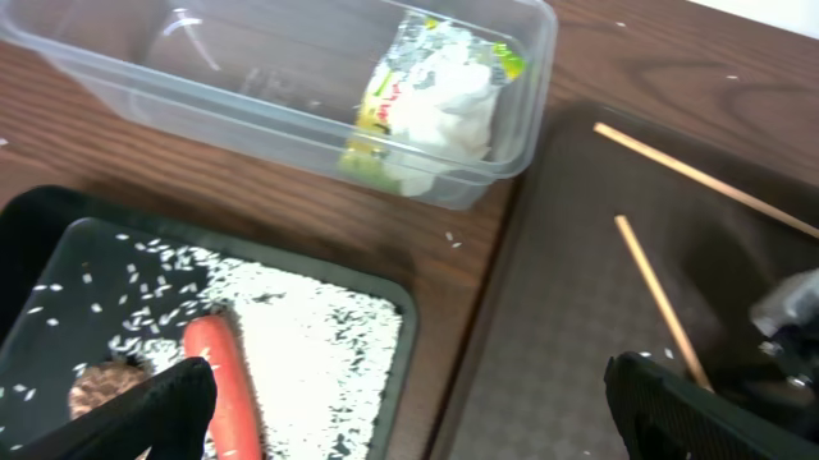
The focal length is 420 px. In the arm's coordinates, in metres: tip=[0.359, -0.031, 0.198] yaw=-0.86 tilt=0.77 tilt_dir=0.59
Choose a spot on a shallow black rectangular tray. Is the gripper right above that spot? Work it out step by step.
Shallow black rectangular tray: pixel (60, 225)
Spot straight below the gripper: (376, 366)
Gap right in the picture: about -0.225 m
Gap up in the picture: about 0.092 m
Picture right, in the arm's axes = (cos(yaw), sin(yaw)) = (cos(-0.86), sin(-0.86)) = (0.652, -0.758)
Picture up, in the arm's axes = (-sin(yaw), cos(yaw)) = (0.758, 0.652)
Move = gap right * picture right + gap up * picture up = -0.225 * (0.652, -0.758) + 0.092 * (0.758, 0.652) = (-0.077, 0.231) m
Goal = tip + move = (0.359, -0.031) + (-0.077, 0.231) = (0.282, 0.200) m
Length of the move = sqrt((-0.077)^2 + 0.231^2) = 0.243 m
Lined up (within 0.02 m)? 0.243 >= 0.02, so no
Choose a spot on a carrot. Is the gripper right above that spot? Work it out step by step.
Carrot: pixel (209, 334)
Spot straight below the gripper: (376, 366)
Gap right in the picture: about -0.106 m
Gap up in the picture: about 0.018 m
Picture right, in the arm's axes = (cos(yaw), sin(yaw)) = (cos(-0.86), sin(-0.86)) = (0.652, -0.758)
Picture up, in the arm's axes = (-sin(yaw), cos(yaw)) = (0.758, 0.652)
Move = gap right * picture right + gap up * picture up = -0.106 * (0.652, -0.758) + 0.018 * (0.758, 0.652) = (-0.055, 0.092) m
Goal = tip + move = (0.359, -0.031) + (-0.055, 0.092) = (0.304, 0.061) m
Length of the move = sqrt((-0.055)^2 + 0.092^2) = 0.107 m
Lined up (within 0.02 m)? 0.107 >= 0.02, so no
